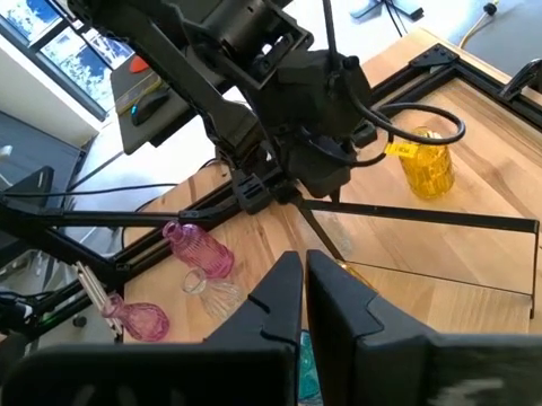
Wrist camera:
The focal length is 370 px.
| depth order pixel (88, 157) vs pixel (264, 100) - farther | pixel (88, 157) |
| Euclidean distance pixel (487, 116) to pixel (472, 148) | 0.061 m |
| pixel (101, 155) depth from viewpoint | 3.140 m |
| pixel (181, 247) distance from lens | 0.558 m |
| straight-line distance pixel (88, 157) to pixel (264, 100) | 3.319 m |
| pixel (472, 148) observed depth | 0.525 m |
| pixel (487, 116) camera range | 0.543 m |
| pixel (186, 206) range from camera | 0.753 m |
